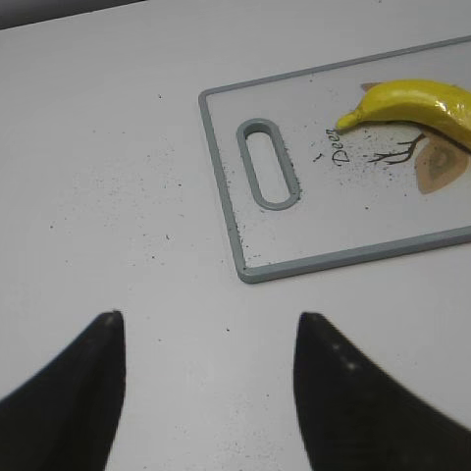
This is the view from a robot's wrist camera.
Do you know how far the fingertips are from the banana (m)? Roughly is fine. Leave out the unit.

0.36

